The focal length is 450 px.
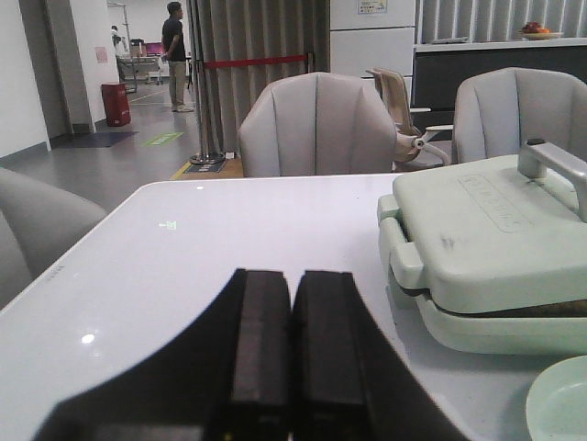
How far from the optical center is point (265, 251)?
2.071ft

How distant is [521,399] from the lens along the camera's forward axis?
359mm

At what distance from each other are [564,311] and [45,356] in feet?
1.499

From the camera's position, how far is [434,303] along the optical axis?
375mm

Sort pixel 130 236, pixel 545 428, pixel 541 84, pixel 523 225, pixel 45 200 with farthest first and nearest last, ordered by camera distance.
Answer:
pixel 541 84 → pixel 45 200 → pixel 130 236 → pixel 523 225 → pixel 545 428

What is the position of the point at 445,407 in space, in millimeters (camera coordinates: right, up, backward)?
(117, -159, -354)

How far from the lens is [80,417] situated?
0.205 feet

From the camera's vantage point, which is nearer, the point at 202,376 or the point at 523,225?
the point at 202,376

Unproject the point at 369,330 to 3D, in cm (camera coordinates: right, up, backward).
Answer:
(1.5, -2.6, -9.3)

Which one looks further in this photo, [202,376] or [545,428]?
[545,428]

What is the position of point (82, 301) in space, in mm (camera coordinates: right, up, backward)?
(-243, -114, -523)

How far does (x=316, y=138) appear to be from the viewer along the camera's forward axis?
1547 mm

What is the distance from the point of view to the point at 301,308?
0.100 meters

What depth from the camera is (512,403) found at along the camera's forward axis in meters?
0.354

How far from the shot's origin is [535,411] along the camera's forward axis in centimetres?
33.4

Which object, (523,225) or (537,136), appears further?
(537,136)

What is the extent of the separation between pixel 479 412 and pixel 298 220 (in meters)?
0.425

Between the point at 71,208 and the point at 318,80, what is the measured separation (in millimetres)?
986

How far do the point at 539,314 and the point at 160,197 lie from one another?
0.688m

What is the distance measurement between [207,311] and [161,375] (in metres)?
0.022

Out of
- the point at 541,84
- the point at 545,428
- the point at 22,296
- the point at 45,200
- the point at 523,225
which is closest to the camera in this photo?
the point at 545,428

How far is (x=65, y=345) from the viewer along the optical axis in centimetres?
44.6

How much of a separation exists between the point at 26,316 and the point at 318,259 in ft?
1.128
